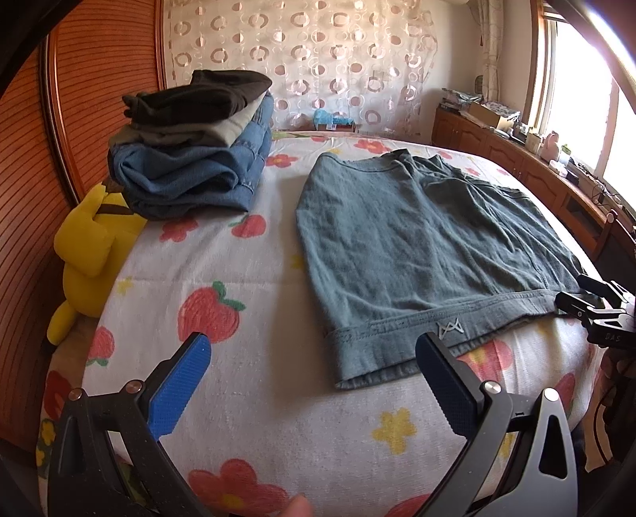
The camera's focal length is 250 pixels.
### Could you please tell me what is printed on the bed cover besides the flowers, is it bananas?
No, the fruit printed on the cover is strawberries, not bananas.

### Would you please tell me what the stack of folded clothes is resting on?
The stack of folded clothes is on the bed.

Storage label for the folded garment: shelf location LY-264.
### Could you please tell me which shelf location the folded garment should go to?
Shelf location LY-264.

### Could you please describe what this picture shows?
A robot's gripper jaws reach toward a grey-blue garment laid out on a bed with a strawberry and flower print cover, with a stack of folded clothes, a yellow plush toy and a wooden cabinet by a window around it.

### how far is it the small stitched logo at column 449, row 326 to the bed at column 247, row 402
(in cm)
Approximately 13.2 centimetres.

